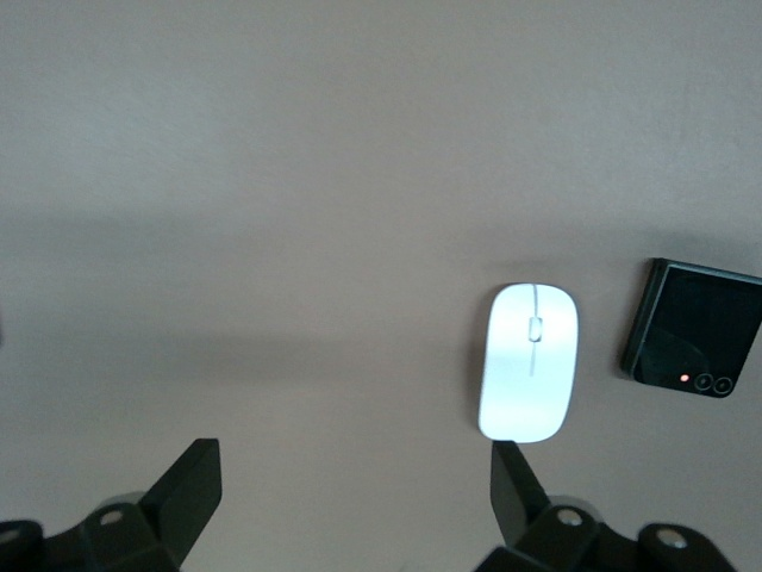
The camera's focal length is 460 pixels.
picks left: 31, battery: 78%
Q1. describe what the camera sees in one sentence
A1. A white computer mouse and a dark, glossy device with two lenses lie on a plain light surface, with black gripper fingers at the bottom edge.

Q2. How far ahead of your fingertips is the mouse at (530, 379), counting only the way the gripper faces? Roughly is fine. Reply in plain English.
A2. The gripper's remaining advance to be level with the mouse at (530, 379) is 13 centimeters.

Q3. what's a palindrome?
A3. A palindrome is a word or phrase that reads the same forwards and backwards, like "level".

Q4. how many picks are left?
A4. There are 31 picks left.

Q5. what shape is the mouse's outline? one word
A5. Oval

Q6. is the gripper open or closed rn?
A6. Open

